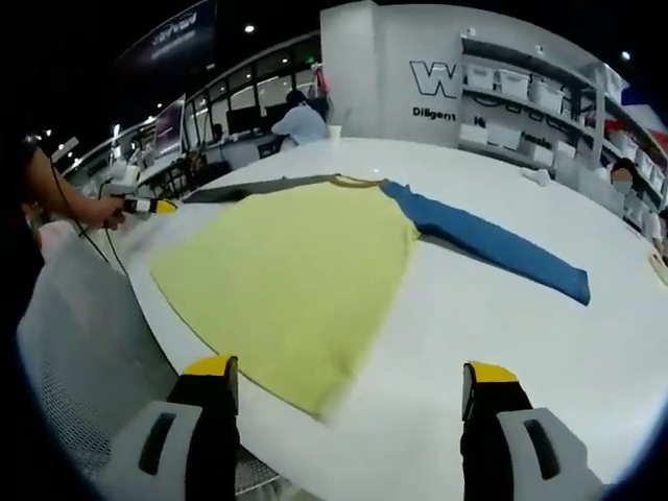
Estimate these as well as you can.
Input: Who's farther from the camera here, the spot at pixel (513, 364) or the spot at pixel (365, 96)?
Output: the spot at pixel (365, 96)
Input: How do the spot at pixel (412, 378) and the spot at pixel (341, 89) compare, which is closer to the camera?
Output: the spot at pixel (412, 378)
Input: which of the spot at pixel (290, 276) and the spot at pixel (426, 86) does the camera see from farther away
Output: the spot at pixel (426, 86)
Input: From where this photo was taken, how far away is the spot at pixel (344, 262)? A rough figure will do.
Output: 10in
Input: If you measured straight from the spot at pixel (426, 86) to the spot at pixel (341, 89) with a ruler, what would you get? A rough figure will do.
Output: 39in
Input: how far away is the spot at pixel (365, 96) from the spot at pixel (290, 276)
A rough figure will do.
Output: 103in
